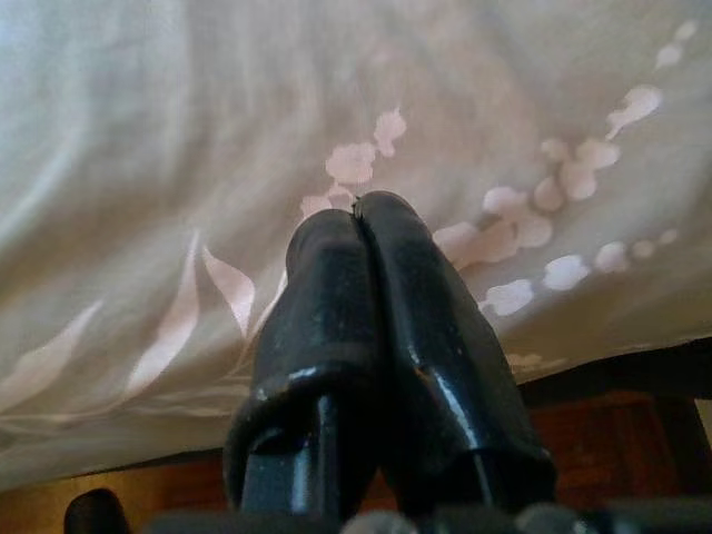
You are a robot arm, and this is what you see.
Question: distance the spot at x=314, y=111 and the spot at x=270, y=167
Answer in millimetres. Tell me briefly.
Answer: 24 millimeters or so.

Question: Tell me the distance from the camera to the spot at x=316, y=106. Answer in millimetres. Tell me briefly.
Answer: Estimated at 152 millimeters.

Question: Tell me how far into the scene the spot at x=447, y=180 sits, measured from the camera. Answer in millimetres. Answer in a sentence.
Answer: That's 145 millimeters.

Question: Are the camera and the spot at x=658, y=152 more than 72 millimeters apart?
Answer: yes

